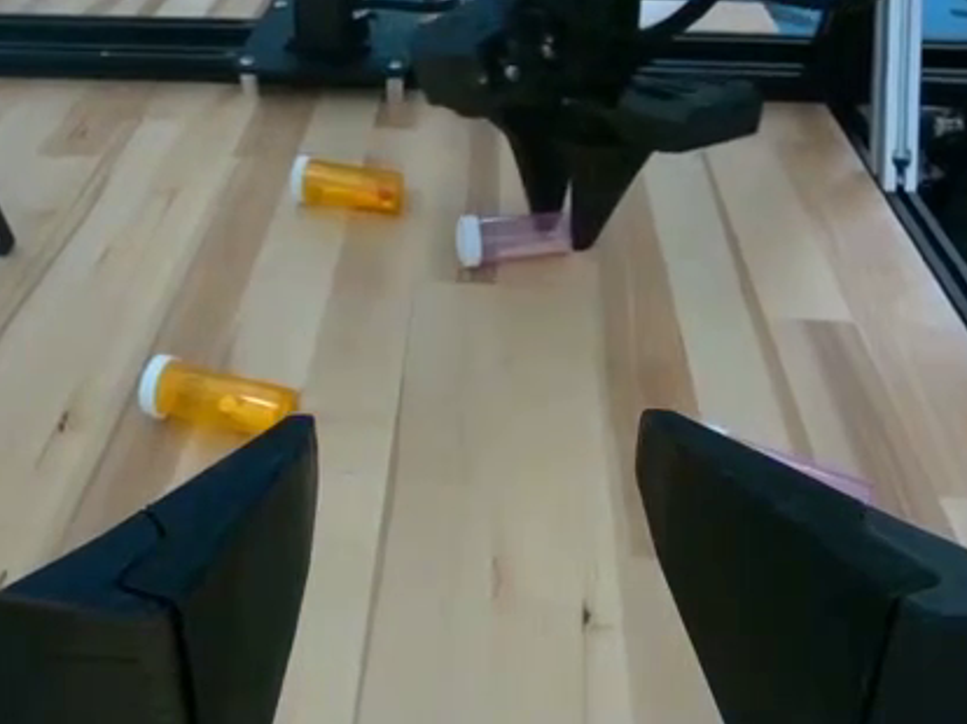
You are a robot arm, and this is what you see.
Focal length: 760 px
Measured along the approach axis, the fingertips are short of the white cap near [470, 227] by 30.9 centimeters.
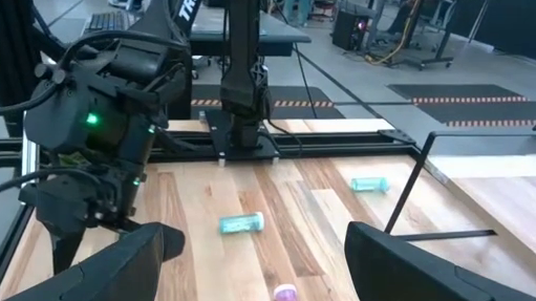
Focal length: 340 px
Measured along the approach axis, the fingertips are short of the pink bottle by 23.1 centimeters.
